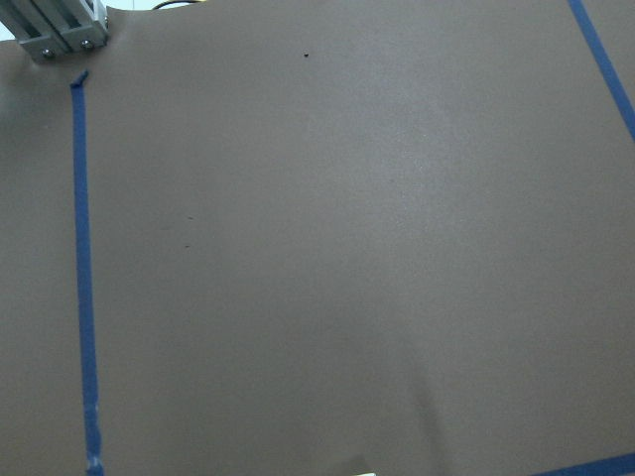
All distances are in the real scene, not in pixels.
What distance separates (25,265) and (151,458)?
0.163 m

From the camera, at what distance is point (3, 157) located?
354 mm

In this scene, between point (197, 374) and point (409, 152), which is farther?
point (409, 152)

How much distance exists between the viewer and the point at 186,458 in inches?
10.84

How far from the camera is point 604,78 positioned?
13.21 inches

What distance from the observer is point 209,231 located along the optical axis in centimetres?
32.1

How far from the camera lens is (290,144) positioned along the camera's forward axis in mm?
338

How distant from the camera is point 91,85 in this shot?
36.9 cm

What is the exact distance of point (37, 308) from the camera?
312 mm

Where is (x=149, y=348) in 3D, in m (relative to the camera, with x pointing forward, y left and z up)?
(0.299, 0.110, -0.073)

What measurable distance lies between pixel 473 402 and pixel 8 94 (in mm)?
419

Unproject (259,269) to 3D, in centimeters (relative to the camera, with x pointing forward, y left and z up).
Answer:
(31.0, 4.0, -2.2)

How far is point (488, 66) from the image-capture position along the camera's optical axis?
0.346m

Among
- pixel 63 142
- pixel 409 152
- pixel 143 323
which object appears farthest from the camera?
pixel 63 142

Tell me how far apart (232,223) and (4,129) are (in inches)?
8.17

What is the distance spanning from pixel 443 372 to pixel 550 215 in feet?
0.419

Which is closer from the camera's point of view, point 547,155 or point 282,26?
point 547,155

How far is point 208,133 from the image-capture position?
1.136ft

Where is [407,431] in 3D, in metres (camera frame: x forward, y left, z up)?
(0.272, -0.052, -0.116)

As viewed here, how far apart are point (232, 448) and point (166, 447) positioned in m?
0.041

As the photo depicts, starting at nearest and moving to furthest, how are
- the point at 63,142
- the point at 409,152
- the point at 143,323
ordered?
1. the point at 143,323
2. the point at 409,152
3. the point at 63,142

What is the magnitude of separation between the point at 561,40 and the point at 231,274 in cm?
30.2

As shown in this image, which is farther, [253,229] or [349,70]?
[349,70]
